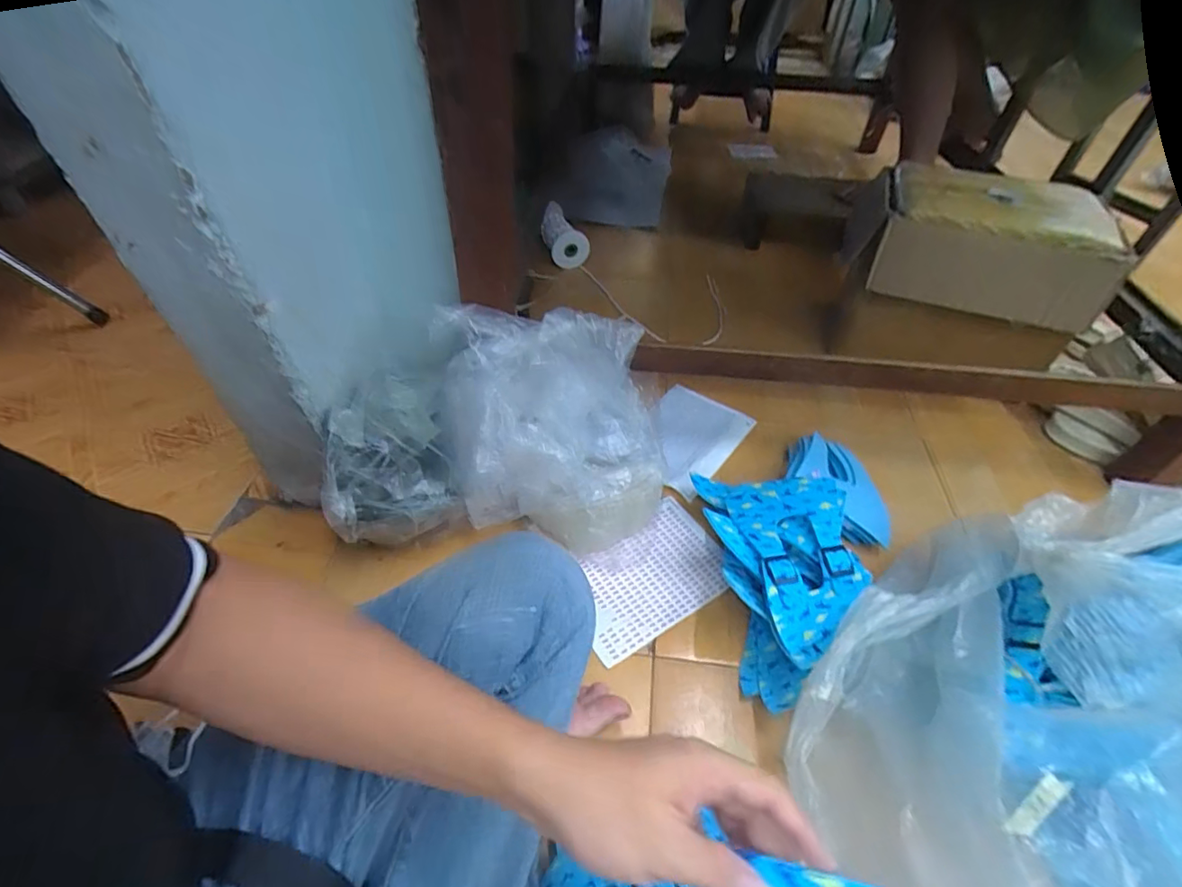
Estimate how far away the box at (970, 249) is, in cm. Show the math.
Edges: (849, 214), (1130, 271)
Actual size ≈ 43.9 cm
Size in the image = √((1130 − 849)² + (271 − 214)²) = 287 px
Focal length ≈ 540 px
Depth = focal length × actual size / size in the image = 540 × 43.9 / 287 = 82.6 cm
